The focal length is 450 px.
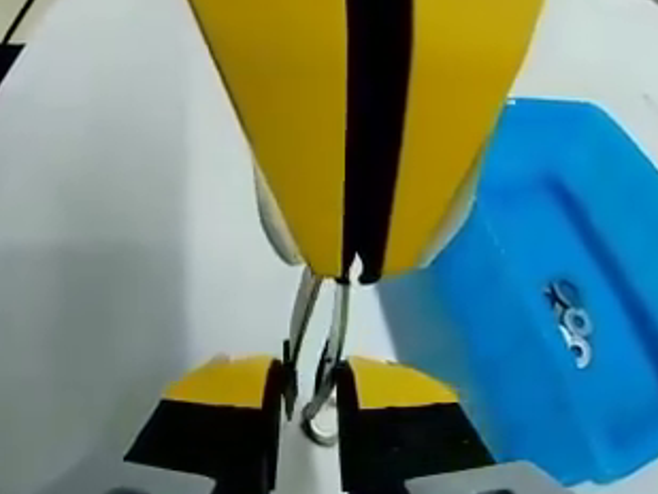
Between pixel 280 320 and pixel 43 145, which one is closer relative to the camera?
pixel 280 320

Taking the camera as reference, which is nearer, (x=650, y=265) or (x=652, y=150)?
(x=650, y=265)

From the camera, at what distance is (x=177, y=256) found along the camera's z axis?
18.2 centimetres

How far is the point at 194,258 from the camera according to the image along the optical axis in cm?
18.2

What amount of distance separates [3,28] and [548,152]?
2586 millimetres

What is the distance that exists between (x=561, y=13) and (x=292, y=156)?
60.8 cm

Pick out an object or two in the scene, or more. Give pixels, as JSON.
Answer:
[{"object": "thin metal tweezers", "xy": [339, 322]}]

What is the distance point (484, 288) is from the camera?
0.15 m

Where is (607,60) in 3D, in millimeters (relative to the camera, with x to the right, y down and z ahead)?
(316, -190, 401)

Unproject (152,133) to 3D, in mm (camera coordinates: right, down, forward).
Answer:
(-97, -60, 227)

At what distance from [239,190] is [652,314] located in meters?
0.21

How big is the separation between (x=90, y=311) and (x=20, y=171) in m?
0.10

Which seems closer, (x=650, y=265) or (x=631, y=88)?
(x=650, y=265)

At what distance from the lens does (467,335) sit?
167 millimetres

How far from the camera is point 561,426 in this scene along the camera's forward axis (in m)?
0.11

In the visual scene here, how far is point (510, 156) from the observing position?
22.2 centimetres

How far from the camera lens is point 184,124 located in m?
0.24

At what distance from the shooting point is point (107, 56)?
10.79 inches
